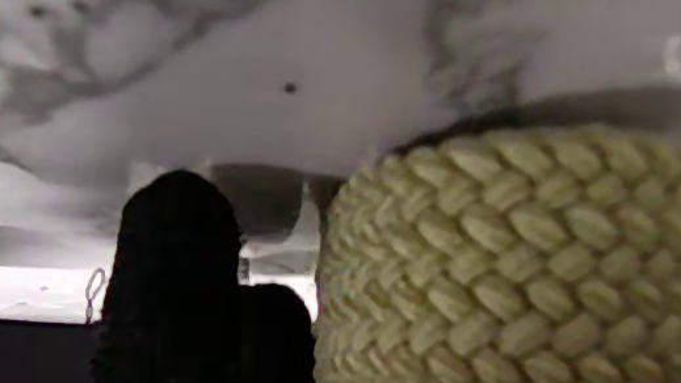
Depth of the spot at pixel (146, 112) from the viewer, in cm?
7.6 centimeters
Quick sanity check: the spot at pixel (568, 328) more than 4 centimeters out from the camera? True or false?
true
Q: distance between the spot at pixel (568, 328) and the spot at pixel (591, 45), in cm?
2.8 centimeters
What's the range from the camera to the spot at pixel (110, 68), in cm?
6.8 centimeters
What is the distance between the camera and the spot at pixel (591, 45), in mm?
74 millimeters
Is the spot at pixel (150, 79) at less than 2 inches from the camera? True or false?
false
